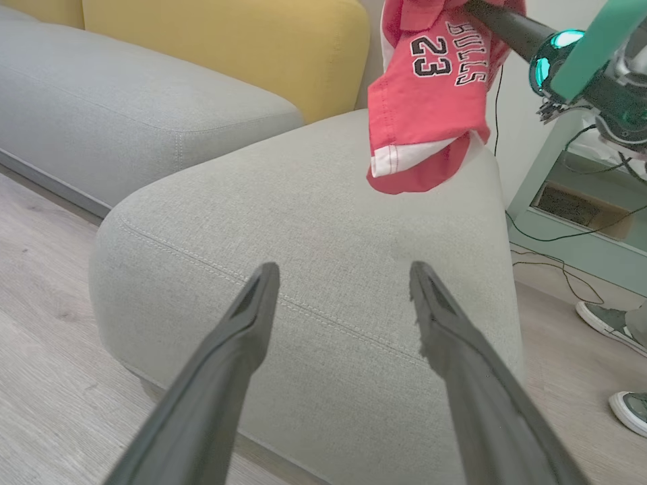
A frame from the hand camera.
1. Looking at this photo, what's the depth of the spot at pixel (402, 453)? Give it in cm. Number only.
35
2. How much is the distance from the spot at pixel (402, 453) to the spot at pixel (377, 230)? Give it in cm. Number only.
26
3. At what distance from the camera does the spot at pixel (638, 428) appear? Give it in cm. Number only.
65
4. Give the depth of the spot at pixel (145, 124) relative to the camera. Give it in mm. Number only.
688
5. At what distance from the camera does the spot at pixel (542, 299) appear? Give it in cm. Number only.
102
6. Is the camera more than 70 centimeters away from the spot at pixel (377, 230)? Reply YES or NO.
NO.
